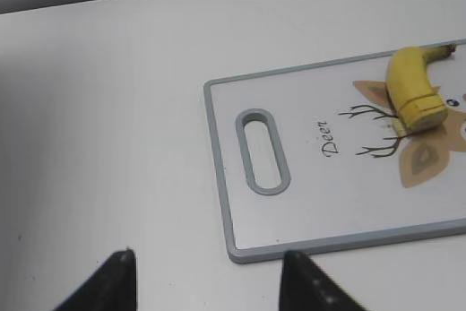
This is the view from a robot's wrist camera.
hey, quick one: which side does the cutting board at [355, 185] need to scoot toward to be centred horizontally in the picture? Left
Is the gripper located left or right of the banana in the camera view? Left
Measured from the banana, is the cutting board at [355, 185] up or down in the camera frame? Down
